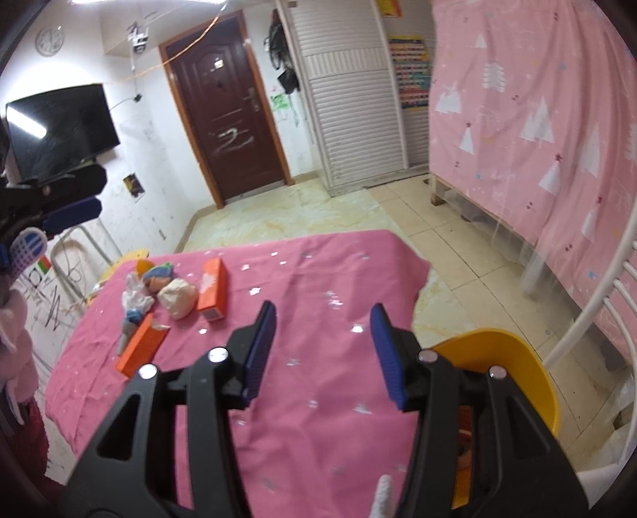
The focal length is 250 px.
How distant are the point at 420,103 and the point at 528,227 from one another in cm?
150.9

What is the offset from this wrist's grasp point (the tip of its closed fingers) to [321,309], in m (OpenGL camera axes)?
(-0.003, -0.019, -0.101)

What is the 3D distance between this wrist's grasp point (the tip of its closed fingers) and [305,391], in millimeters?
82

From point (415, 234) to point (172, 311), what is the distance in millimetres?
1426

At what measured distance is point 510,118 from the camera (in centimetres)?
75.6

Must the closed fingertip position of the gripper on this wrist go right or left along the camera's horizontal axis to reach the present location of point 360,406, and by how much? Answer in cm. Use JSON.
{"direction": "right", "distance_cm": 2.5}

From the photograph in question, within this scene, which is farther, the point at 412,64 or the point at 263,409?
the point at 412,64

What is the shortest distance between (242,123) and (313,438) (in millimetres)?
2564

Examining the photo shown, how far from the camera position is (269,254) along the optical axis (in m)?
0.32

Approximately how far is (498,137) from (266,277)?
123.1 cm

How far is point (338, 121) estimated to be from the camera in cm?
171.3

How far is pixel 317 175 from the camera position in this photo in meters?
2.53

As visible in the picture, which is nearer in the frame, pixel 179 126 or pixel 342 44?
pixel 342 44

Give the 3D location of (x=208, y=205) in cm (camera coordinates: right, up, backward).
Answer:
(-129.2, 51.5, -251.3)

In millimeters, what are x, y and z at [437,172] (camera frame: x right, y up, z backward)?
(751, 517, -1424)

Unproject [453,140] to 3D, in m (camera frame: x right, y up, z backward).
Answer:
(0.756, 0.643, -1.168)

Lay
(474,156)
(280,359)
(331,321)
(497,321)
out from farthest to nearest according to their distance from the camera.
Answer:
(474,156), (497,321), (331,321), (280,359)

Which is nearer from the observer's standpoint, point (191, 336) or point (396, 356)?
point (396, 356)

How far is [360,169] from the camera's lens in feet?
6.54

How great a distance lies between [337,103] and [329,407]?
192.8 cm

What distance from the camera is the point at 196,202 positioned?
8.030 feet

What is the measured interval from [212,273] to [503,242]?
4.277ft

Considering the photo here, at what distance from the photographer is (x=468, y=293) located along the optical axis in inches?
40.20

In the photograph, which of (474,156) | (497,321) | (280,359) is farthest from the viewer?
(474,156)

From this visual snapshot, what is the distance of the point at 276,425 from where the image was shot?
0.15 metres

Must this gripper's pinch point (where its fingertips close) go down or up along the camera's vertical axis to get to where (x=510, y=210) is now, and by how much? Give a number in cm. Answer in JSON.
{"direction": "up", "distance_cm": 23.4}

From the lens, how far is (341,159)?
75.14 inches
